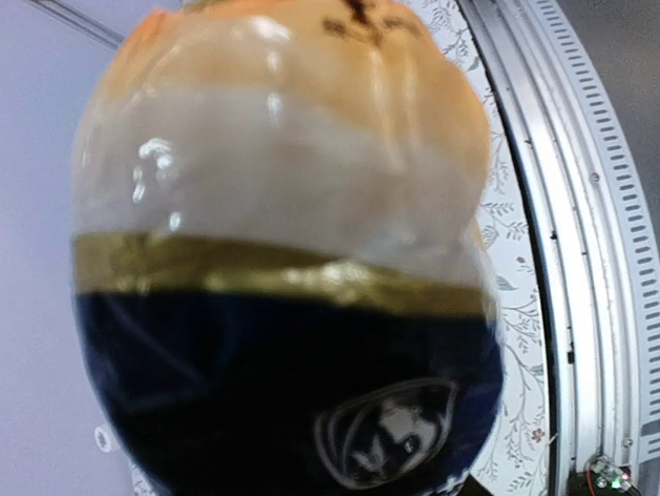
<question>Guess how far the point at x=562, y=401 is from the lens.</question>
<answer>In this image, the depth of the point at x=562, y=401 is roughly 28.0cm.</answer>
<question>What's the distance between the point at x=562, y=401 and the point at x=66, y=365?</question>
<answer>A straight line from the point at x=562, y=401 to the point at x=66, y=365 would be 75.6cm long.</answer>
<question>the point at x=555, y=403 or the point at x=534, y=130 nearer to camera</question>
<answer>Comparing how far the point at x=555, y=403 and the point at x=534, y=130 are from the camera, the nearer is the point at x=555, y=403.</answer>
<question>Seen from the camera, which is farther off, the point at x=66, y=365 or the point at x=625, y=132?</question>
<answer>Between the point at x=625, y=132 and the point at x=66, y=365, the one that lies farther from the camera is the point at x=66, y=365.</answer>
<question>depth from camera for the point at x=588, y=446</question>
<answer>From the lens, the point at x=588, y=446 is about 25.7cm away.</answer>
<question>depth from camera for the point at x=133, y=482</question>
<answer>The distance from the camera to the point at x=133, y=482 is 54.0cm.</answer>
